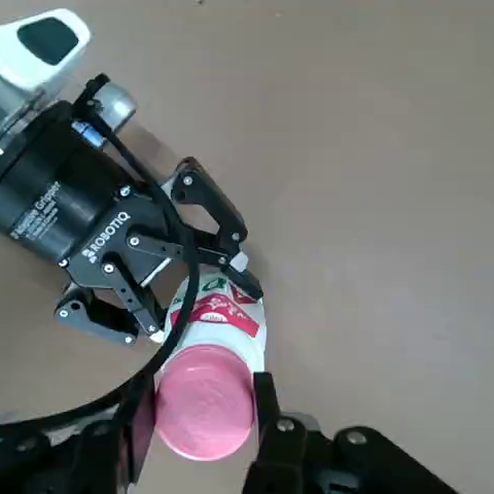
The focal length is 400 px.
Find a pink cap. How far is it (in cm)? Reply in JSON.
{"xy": [204, 406], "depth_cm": 13.8}
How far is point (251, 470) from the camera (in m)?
0.082
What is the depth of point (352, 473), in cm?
9.5
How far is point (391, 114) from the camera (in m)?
0.360
